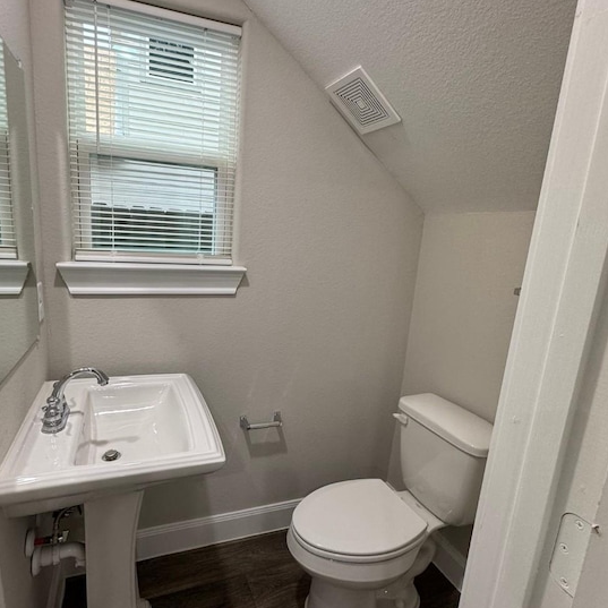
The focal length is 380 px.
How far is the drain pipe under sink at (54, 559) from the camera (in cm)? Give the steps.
Edges: (30, 562), (84, 553)
True span ≈ 15.6 cm
Span in the image = √((84 − 30)² + (562 − 553)²) = 55 px
Depth = focal length × true span / span in the image = 380 × 15.6 / 55 = 107.8 cm
